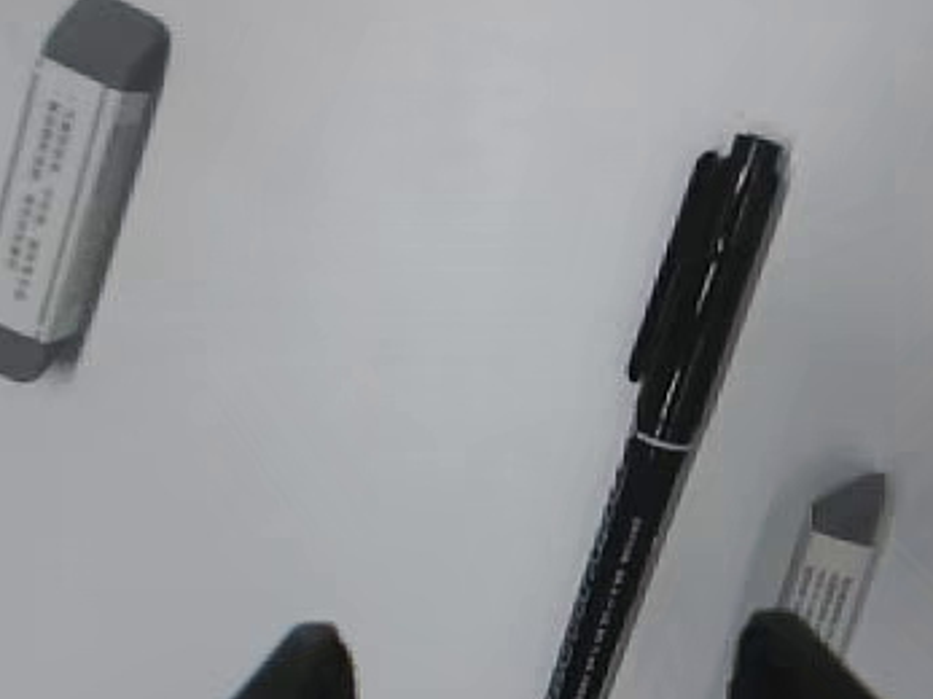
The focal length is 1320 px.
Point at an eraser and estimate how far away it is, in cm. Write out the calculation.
Position in the image: (100, 71)
Edge pixels: (9, 378), (119, 1)
Apparent span = √((119 - 9)² + (378 - 1)²) = 393 px
Real span ≈ 6.5 cm
Distance from the camera = focal length · real span / apparent span = 1320 · 6.5 / 393 = 21.8 cm
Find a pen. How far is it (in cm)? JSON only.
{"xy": [716, 245], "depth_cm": 20.1}
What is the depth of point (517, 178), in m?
0.211
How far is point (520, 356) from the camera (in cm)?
21.9
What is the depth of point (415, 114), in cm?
21.2
